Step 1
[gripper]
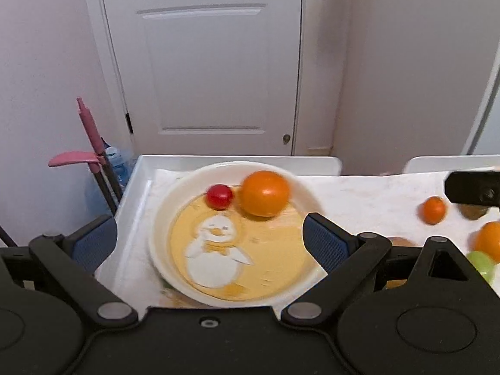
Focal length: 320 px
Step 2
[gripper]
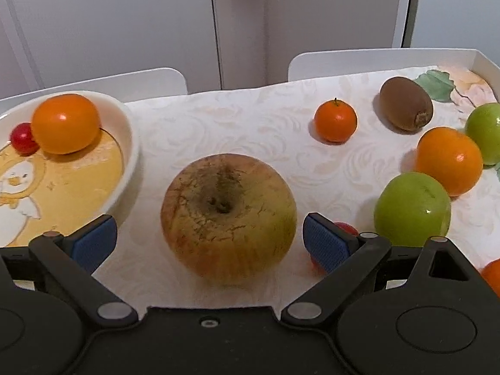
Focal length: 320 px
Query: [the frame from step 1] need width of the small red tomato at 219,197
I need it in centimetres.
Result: approx. 3.2 cm
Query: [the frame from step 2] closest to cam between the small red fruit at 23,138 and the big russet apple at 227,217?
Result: the big russet apple
